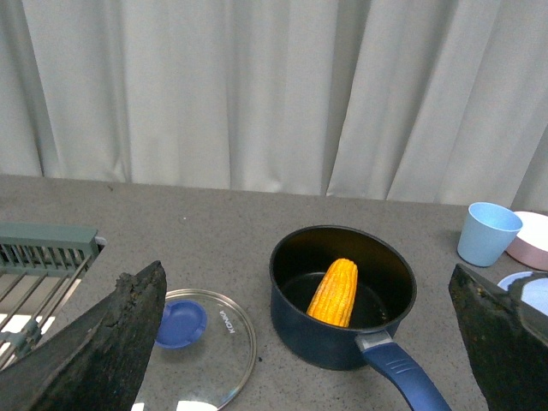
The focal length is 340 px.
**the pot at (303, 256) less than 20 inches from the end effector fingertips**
yes

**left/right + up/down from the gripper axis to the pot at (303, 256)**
1.3 inches to the right, then 9.0 inches down

